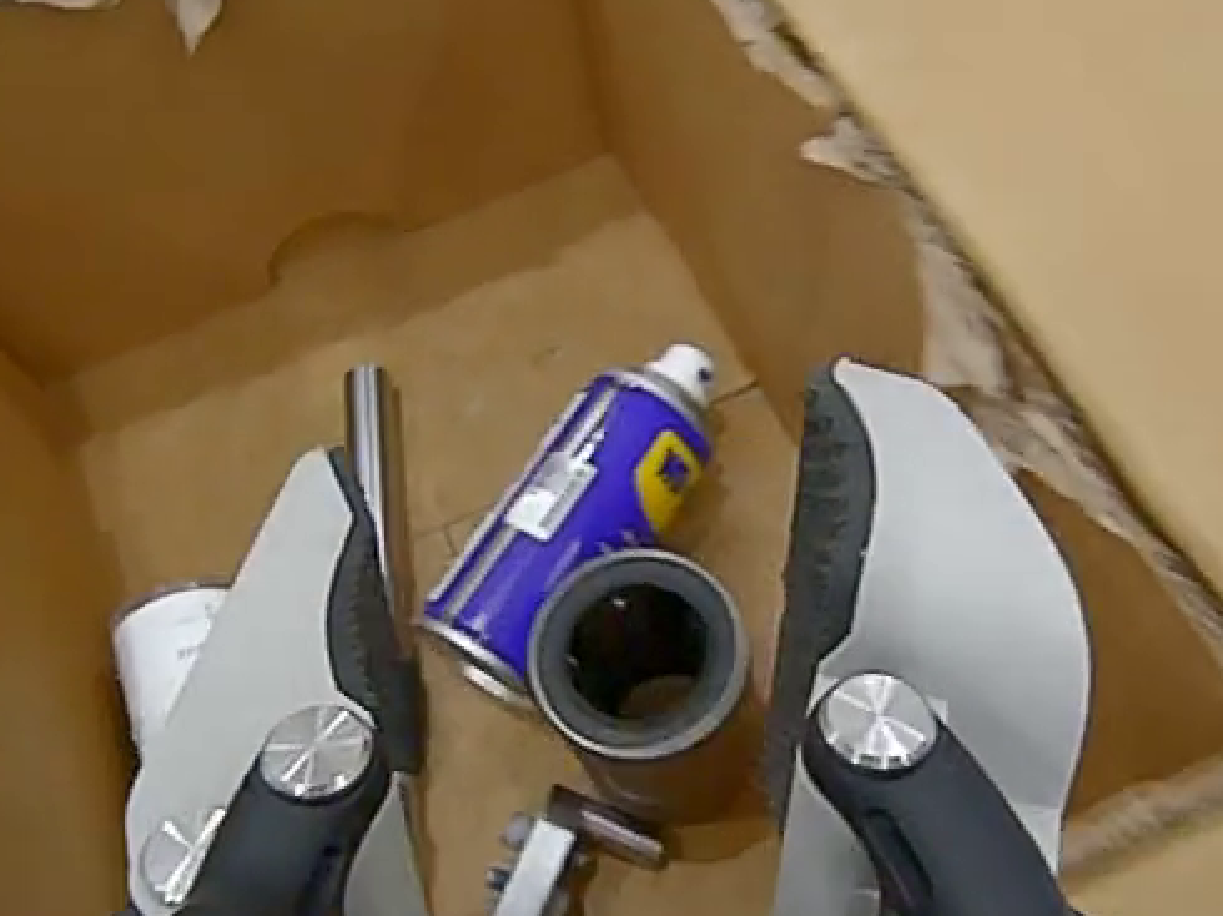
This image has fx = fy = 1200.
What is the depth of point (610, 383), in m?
0.35
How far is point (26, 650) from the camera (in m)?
0.30
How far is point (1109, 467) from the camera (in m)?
0.20
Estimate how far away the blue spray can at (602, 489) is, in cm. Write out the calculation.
True size ≈ 11.4 cm
Endpoints: (467, 675), (702, 352)
Apparent size = √((702 − 467)² + (675 − 352)²) = 399 px
Depth = focal length × true size ÷ apparent size = 1200 × 11.4 ÷ 399 = 34.3 cm
